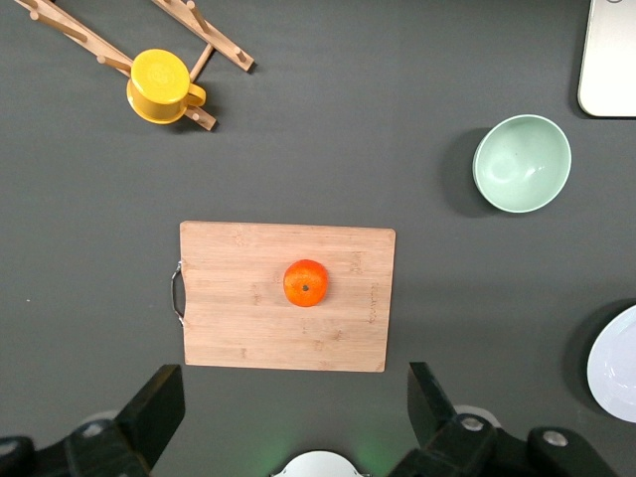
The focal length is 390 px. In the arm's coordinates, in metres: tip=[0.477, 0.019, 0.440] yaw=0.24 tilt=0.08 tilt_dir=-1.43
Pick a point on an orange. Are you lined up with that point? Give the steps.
Orange: at (305, 280)
Where the gripper would land: (316, 235)
Offset right in the picture ≈ -0.016 m
Offset up in the picture ≈ -0.057 m
Picture right, in the arm's axes = (cos(yaw), sin(yaw)) = (cos(0.24), sin(0.24)) = (0.971, 0.238)
Picture up, in the arm's axes = (-sin(yaw), cos(yaw)) = (-0.238, 0.971)
Move = offset right × picture right + offset up × picture up = -0.016 × (0.971, 0.238) + (-0.057) × (-0.238, 0.971) = (-0.002, -0.059) m
Goal = tip + move = (0.477, 0.019) + (-0.002, -0.059) = (0.475, -0.040) m
Length of the move = √((-0.002)² + (-0.059)²) = 0.059 m
Lined up (within 0.02 m)? 0.059 ≥ 0.02, so no
